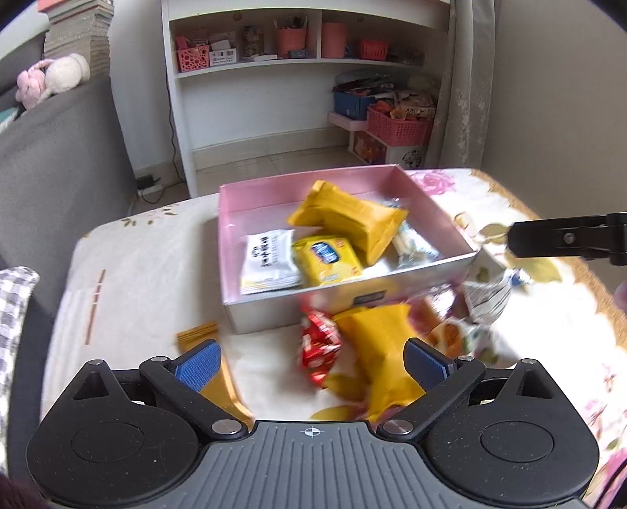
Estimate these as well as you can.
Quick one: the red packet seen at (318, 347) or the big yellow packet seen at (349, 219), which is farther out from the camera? big yellow packet
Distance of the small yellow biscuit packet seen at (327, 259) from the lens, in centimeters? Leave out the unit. 29.1
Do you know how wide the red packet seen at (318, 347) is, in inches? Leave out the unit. 1.3
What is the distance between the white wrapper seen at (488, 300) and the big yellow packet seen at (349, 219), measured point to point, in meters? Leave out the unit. 0.166
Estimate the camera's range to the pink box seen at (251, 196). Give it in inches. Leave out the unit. 14.8
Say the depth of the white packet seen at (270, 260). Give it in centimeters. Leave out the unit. 30.1
